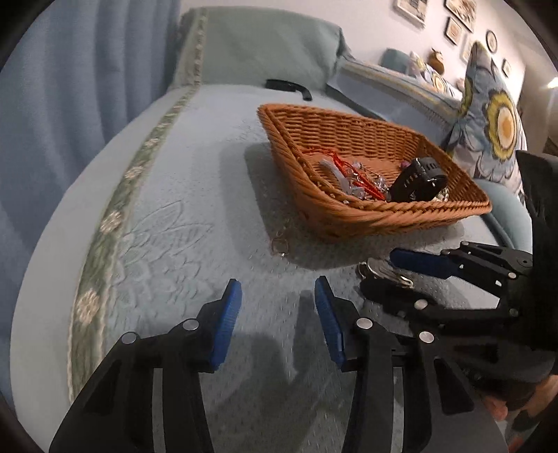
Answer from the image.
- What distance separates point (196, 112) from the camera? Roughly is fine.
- I'd say 382 millimeters.
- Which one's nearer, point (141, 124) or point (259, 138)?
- point (259, 138)
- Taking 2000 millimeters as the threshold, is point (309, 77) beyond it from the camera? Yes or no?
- No.
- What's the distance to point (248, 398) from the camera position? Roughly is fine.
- Somewhere near 87 millimeters.
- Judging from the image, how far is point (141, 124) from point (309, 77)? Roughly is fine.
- I'd say 839 millimeters.
